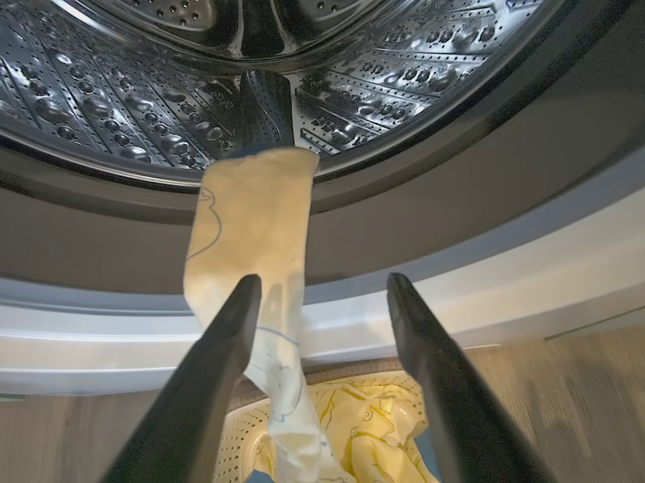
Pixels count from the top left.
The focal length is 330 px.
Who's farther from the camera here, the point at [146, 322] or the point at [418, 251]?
the point at [146, 322]
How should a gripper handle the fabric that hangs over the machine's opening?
Pinch a fold and lift gently
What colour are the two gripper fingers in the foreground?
Dark grey or black
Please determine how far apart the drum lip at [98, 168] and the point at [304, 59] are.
30.2 cm
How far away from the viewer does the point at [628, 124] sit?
10.3 cm
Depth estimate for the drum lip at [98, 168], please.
20.2 cm
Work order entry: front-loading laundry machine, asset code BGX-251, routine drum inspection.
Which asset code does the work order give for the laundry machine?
The work order gives the asset code BGX-251.
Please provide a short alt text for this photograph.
A pale yellow cloth hangs over the rim of a front-loading washing machine, with its lower end in a laundry basket.
